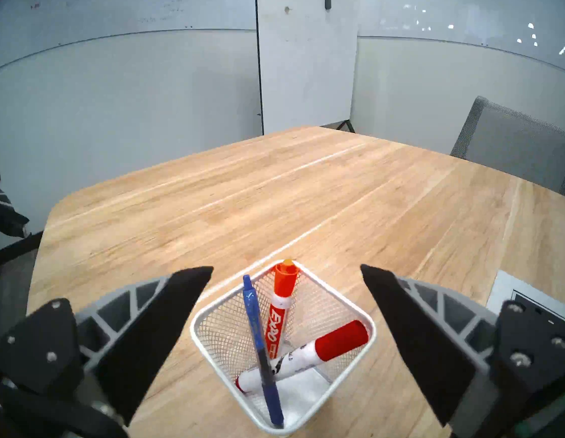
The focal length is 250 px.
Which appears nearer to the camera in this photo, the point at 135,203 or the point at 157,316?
the point at 157,316

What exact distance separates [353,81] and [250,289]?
9.475ft

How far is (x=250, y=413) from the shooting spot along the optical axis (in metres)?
0.117

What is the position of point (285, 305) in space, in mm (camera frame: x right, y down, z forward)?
(2, 71, 200)

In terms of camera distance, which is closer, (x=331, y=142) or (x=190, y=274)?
(x=190, y=274)

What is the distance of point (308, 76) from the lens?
82.67 inches

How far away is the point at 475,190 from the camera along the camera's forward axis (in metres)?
0.526

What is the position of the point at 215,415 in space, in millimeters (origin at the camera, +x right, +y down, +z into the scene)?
(-60, 178, 201)

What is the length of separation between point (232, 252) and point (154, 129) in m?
1.729

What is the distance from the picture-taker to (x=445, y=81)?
76.08 inches

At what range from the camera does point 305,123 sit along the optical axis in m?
2.355

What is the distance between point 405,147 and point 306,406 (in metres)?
0.789

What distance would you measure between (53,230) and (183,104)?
1.628m

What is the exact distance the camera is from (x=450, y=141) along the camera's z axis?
213.5 centimetres

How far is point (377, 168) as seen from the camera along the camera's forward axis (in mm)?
628

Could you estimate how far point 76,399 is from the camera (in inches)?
1.77

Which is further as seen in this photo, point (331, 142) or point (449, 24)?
point (449, 24)

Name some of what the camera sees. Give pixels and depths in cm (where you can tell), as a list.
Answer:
- blue pen (261, 348): 17.7 cm
- white wire-mesh pen holder (308, 391)
- orange-capped marker (281, 304): 19.9 cm
- red-capped marker (312, 356): 17.0 cm
